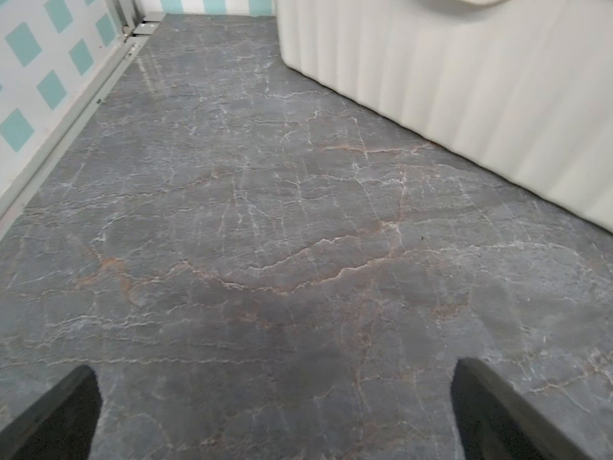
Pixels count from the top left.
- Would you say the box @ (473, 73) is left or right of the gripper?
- Right
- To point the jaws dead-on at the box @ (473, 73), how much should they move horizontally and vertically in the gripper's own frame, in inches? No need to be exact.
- Right 4 in; up 2 in
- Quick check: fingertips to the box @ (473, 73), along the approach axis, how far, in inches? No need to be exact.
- 6 in
